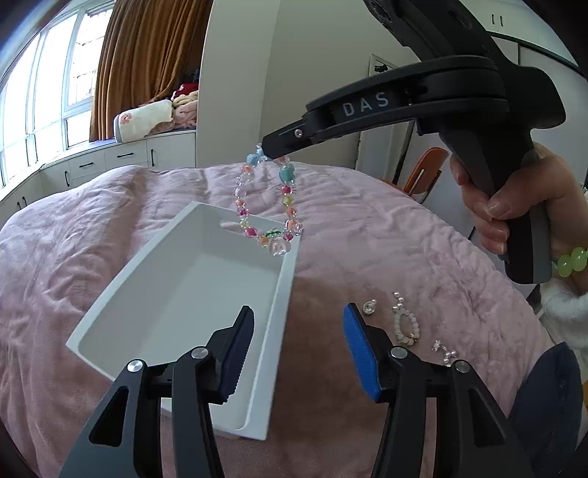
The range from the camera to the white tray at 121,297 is 0.176 metres.
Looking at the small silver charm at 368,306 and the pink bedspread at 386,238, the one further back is the pink bedspread.
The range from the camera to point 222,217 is 0.348 metres.
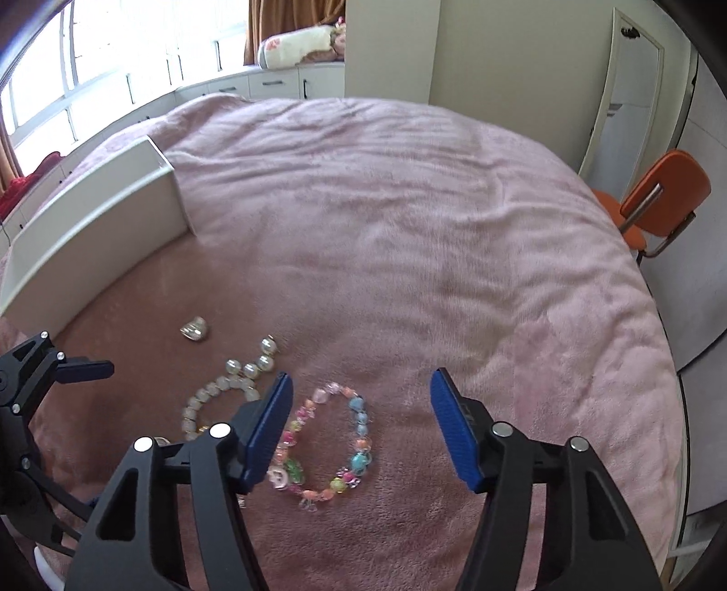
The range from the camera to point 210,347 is 0.206 metres.
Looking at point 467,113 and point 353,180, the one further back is point 467,113.
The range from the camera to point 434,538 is 0.125 metres.
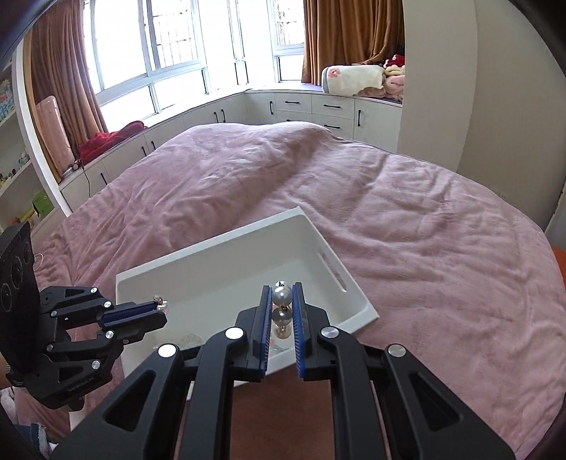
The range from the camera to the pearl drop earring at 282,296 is 0.111 metres.
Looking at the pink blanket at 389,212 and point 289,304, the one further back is the pink blanket at 389,212.
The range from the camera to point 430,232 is 0.386 metres.
